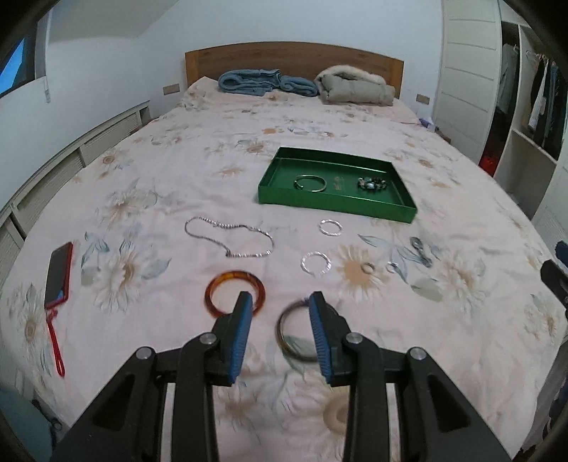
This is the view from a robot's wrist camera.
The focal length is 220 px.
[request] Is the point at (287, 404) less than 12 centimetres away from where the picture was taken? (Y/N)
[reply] N
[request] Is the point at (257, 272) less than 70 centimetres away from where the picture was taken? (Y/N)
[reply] Y
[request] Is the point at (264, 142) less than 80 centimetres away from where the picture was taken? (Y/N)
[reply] Y
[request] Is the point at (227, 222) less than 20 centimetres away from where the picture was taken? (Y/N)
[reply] N
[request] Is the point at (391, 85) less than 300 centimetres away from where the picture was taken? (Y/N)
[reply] Y
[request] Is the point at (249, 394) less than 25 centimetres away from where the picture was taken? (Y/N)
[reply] Y
